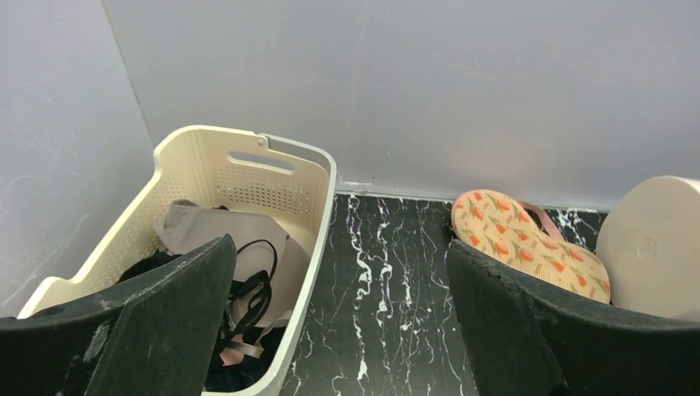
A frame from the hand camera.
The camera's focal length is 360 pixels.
Is the spot at pixel <63, 287> in front of the basket seen at <314, 194>, as seen from the camera? Yes
how far between the basket seen at <314, 194> and the spot at pixel <514, 360> 0.505 m
Identify the one closer to the camera: the spot at pixel <234, 22> or the spot at pixel <514, 360>. The spot at pixel <514, 360>
